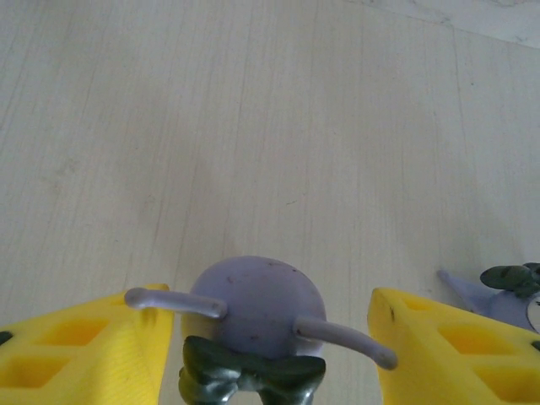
Estimate the distance from the camera to the dark purple-and-white figurine at pixel x=257, y=308.
approximately 77 mm
Report the point-to-point distance between the dark purple-and-white figurine at pixel x=257, y=308 and the spot at x=367, y=119.
approximately 111 mm
Tell me the distance from the camera to the spot at x=385, y=272.
approximately 136 mm
